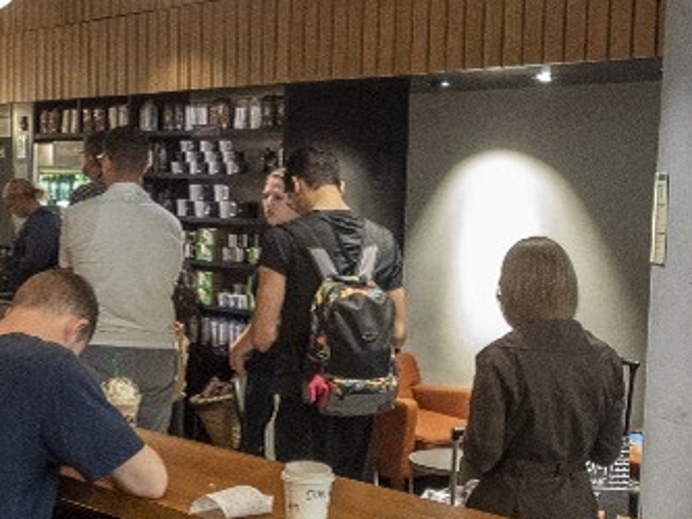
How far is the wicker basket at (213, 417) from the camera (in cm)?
725.4
